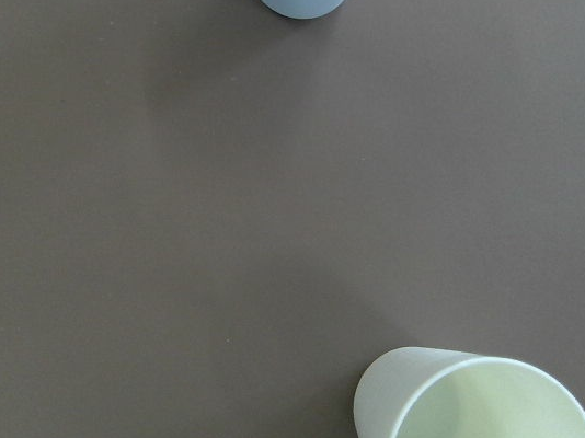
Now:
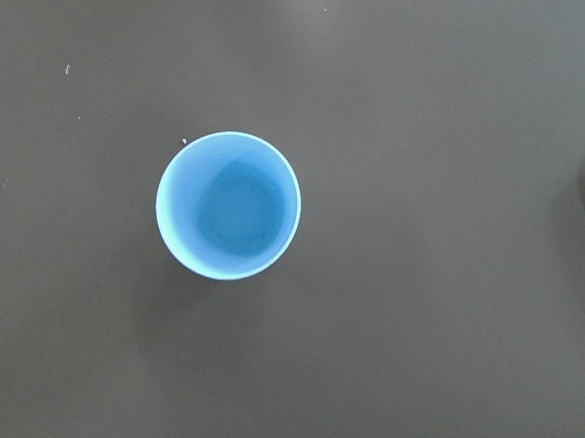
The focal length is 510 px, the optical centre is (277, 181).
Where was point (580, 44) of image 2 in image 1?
out of view
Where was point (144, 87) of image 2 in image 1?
out of view
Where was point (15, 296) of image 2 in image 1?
out of view
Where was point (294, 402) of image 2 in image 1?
[311, 152]
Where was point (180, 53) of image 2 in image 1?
out of view
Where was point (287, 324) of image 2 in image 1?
[312, 49]
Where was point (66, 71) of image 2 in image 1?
out of view
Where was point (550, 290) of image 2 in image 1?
out of view
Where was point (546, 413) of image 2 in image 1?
out of view
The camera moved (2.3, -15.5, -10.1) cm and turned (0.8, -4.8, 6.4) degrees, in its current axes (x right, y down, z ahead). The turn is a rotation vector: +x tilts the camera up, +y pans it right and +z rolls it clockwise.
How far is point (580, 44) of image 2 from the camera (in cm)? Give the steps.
In image 1: out of view, so can't triangulate
Depth by eye ≈ 36.2 cm
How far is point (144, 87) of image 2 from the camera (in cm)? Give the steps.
In image 1: out of view, so can't triangulate
Depth by eye ≈ 36.1 cm
